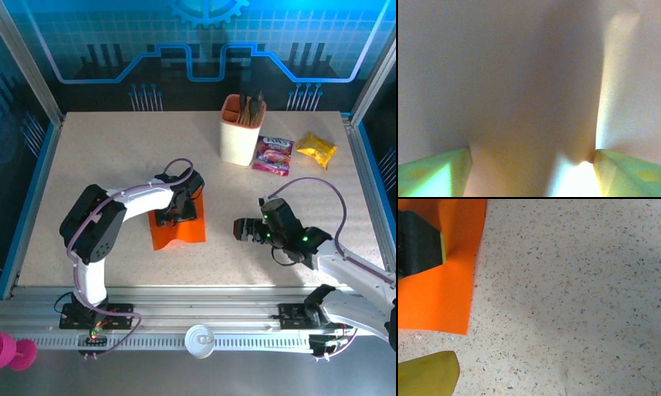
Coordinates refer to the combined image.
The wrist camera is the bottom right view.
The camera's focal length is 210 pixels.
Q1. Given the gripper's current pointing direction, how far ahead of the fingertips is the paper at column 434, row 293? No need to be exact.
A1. 15 centimeters

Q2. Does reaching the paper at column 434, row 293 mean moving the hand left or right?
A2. left

